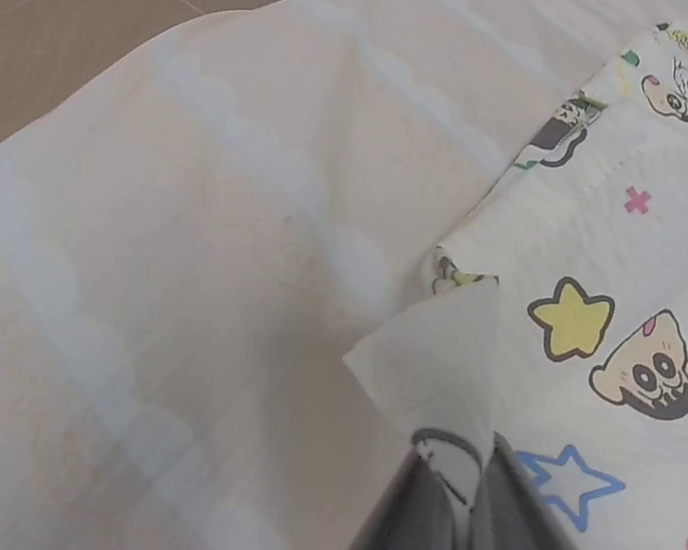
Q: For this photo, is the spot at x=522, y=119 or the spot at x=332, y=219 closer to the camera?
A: spot at x=332, y=219
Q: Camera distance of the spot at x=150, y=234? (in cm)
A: 12.6
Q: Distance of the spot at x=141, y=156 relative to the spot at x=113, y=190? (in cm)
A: 1.5
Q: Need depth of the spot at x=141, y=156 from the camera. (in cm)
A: 13.7
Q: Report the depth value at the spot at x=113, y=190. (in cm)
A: 13.0
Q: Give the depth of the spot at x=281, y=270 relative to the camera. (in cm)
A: 12.7
